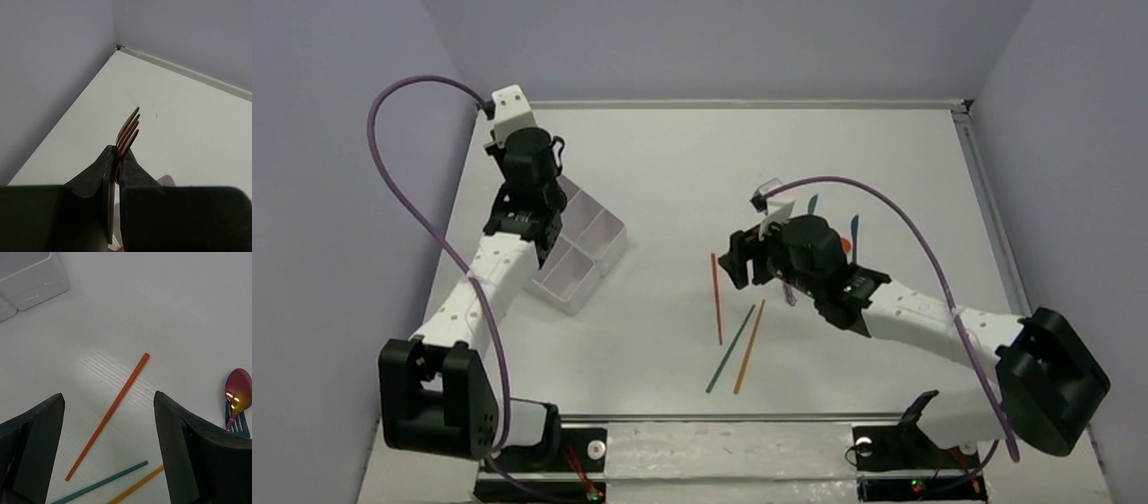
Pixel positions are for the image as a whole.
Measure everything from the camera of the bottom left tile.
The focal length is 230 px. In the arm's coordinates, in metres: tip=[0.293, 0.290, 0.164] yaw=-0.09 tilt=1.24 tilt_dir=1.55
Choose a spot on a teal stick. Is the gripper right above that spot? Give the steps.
Teal stick: pixel (101, 483)
Where the gripper would land: (134, 423)
Offset right in the image ≈ -0.042 m
Offset up in the image ≈ -0.068 m
Image right, in the arm's axes = (cos(yaw), sin(yaw)) = (cos(-0.09), sin(-0.09)) = (0.996, -0.090)
Image up, in the arm's axes = (-sin(yaw), cos(yaw)) = (0.090, 0.996)
Move = offset right × image right + offset up × image up = -0.042 × (0.996, -0.090) + (-0.068) × (0.090, 0.996) = (-0.048, -0.064) m
Target = tip + move = (0.293, 0.290) + (-0.048, -0.064) = (0.245, 0.226) m
Length of the move = √((-0.048)² + (-0.064)²) = 0.080 m
Lined up (within 0.02 m)? 0.080 ≥ 0.02, so no
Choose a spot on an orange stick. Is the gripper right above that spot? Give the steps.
Orange stick: pixel (138, 486)
Where the gripper would land: (134, 423)
Offset right in the image ≈ 0.002 m
Offset up in the image ≈ -0.070 m
Image right, in the arm's axes = (cos(yaw), sin(yaw)) = (cos(-0.09), sin(-0.09)) = (0.996, -0.090)
Image up, in the arm's axes = (-sin(yaw), cos(yaw)) = (0.090, 0.996)
Move = offset right × image right + offset up × image up = 0.002 × (0.996, -0.090) + (-0.070) × (0.090, 0.996) = (-0.004, -0.070) m
Target = tip + move = (0.293, 0.290) + (-0.004, -0.070) = (0.289, 0.220) m
Length of the move = √((-0.004)² + (-0.070)²) = 0.070 m
Lined up (within 0.02 m)? 0.070 ≥ 0.02, so no
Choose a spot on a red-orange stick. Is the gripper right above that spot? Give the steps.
Red-orange stick: pixel (107, 416)
Where the gripper would land: (134, 423)
Offset right in the image ≈ -0.033 m
Offset up in the image ≈ 0.010 m
Image right, in the arm's axes = (cos(yaw), sin(yaw)) = (cos(-0.09), sin(-0.09)) = (0.996, -0.090)
Image up, in the arm's axes = (-sin(yaw), cos(yaw)) = (0.090, 0.996)
Move = offset right × image right + offset up × image up = -0.033 × (0.996, -0.090) + 0.010 × (0.090, 0.996) = (-0.032, 0.013) m
Target = tip + move = (0.293, 0.290) + (-0.032, 0.013) = (0.261, 0.303) m
Length of the move = √((-0.032)² + 0.013²) = 0.035 m
Lined up (within 0.02 m)? 0.035 ≥ 0.02, so no
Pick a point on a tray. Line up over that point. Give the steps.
Tray: pixel (36, 285)
Where the gripper would land: (134, 423)
Offset right in the image ≈ -0.128 m
Offset up in the image ≈ 0.190 m
Image right, in the arm's axes = (cos(yaw), sin(yaw)) = (cos(-0.09), sin(-0.09)) = (0.996, -0.090)
Image up, in the arm's axes = (-sin(yaw), cos(yaw)) = (0.090, 0.996)
Move = offset right × image right + offset up × image up = -0.128 × (0.996, -0.090) + 0.190 × (0.090, 0.996) = (-0.110, 0.201) m
Target = tip + move = (0.293, 0.290) + (-0.110, 0.201) = (0.183, 0.491) m
Length of the move = √((-0.110)² + 0.201²) = 0.229 m
Lined up before the move (within 0.02 m)? 0.229 ≥ 0.02, so no
